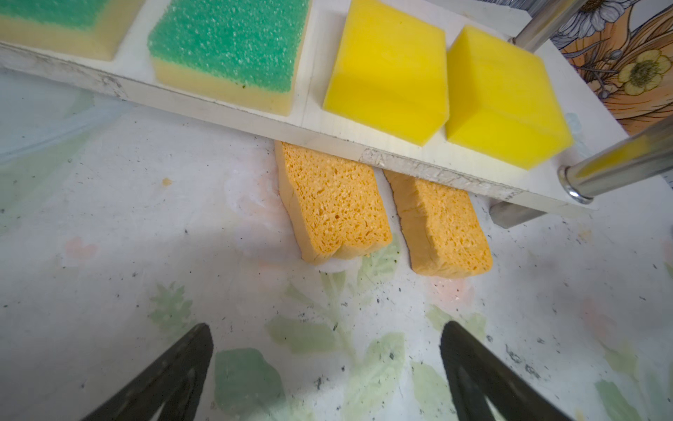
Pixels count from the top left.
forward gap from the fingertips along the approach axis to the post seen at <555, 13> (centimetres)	20.5
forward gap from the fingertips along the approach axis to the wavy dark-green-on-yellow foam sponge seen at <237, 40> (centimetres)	8.4
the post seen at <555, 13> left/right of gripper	right
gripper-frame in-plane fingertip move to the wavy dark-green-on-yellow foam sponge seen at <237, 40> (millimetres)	45 to the left, 103 up
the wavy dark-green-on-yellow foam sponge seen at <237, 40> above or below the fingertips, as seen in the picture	above
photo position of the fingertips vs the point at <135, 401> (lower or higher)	higher
